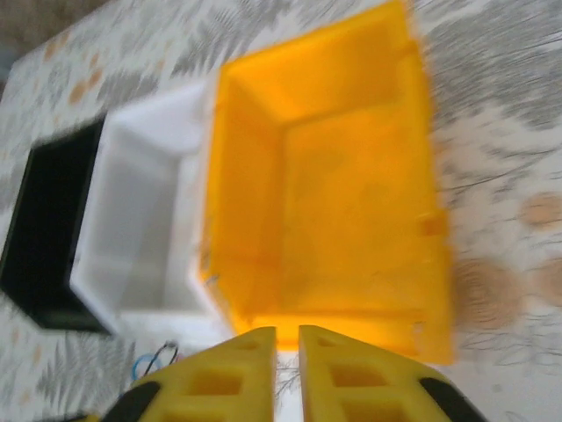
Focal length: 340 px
The photo places the orange bin at 351,176 at a depth of 24.2 cm.
Of the pair pixel 86,360 and pixel 376,371, the one farther out is pixel 86,360.
The z-distance from the camera to pixel 507,208 is 19.2 cm.
Pixel 388,50 and pixel 88,351 sit about 36.9 cm from each other.
From the viewpoint of this photo, pixel 393,191 is 22.5 cm away.
The depth of pixel 88,351 is 33.4 cm.
